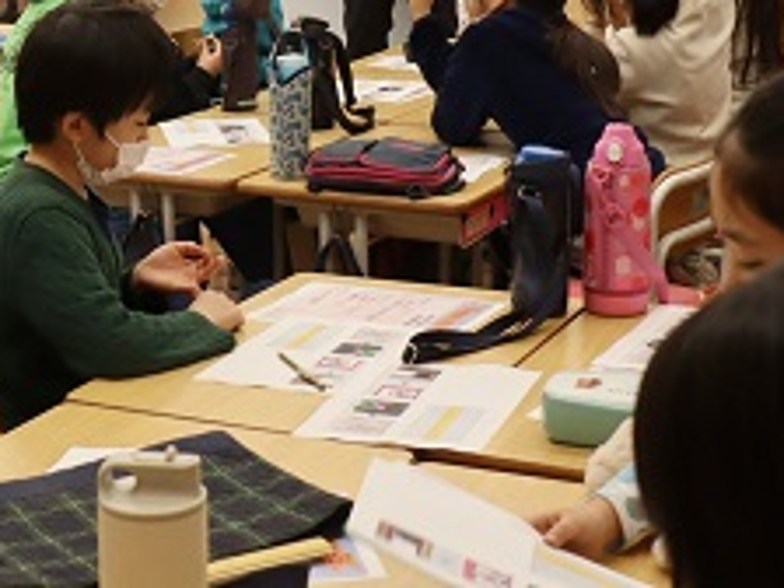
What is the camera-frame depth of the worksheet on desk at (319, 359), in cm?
246.7
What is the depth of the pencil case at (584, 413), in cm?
212.1
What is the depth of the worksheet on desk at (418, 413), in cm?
226.0
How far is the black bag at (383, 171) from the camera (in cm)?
353.1
